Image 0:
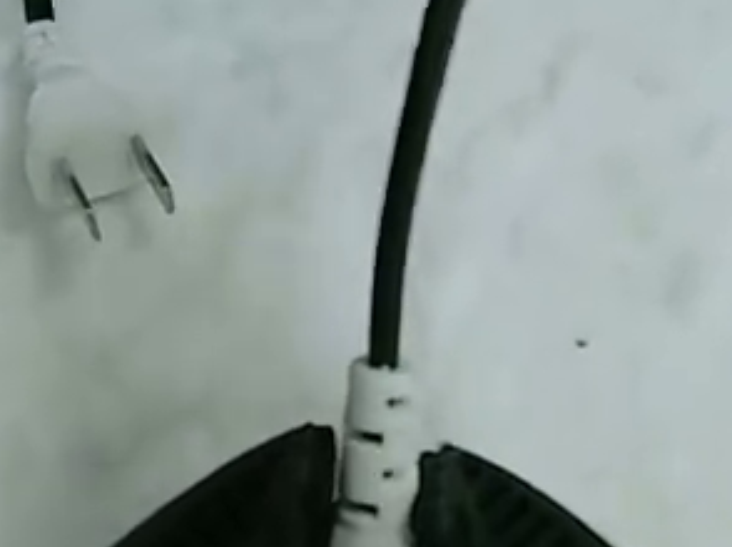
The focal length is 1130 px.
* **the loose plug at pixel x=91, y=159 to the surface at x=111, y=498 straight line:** 59 millimetres
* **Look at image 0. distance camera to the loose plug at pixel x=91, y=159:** 198 millimetres
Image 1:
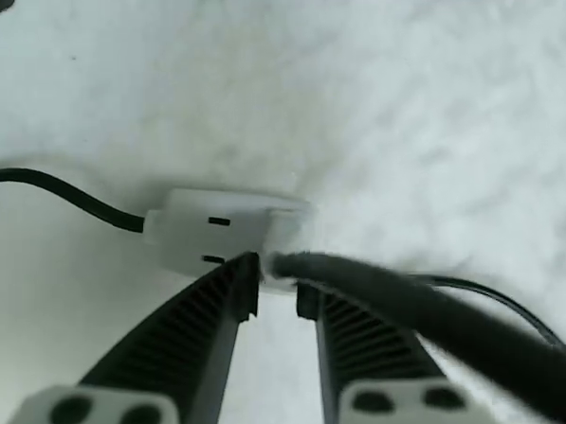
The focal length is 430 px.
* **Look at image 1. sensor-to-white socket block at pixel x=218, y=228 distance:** 149 millimetres
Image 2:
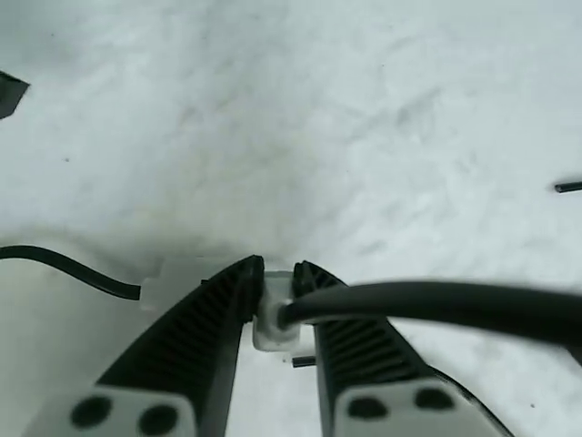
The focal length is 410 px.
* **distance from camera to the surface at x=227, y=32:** 202 millimetres
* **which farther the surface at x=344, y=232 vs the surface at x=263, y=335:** The surface at x=344, y=232
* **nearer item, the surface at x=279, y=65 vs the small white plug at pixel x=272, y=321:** The small white plug at pixel x=272, y=321
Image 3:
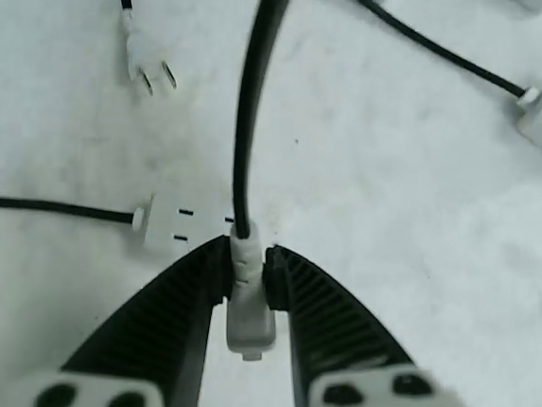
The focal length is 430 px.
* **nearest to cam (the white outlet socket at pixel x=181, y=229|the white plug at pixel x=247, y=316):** The white plug
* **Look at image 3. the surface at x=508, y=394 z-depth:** 210 millimetres
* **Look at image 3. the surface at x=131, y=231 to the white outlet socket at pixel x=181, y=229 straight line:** 26 millimetres
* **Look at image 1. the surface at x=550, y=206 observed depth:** 160 millimetres
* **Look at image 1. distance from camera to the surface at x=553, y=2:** 156 millimetres
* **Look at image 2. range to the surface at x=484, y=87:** 199 millimetres
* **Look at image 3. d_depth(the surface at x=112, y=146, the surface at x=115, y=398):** 162 millimetres
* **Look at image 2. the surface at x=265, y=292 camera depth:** 124 millimetres
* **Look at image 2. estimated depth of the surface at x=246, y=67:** 198 millimetres
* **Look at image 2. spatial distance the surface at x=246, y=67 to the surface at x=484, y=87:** 114 millimetres
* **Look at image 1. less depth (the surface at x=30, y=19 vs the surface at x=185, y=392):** The surface at x=185, y=392
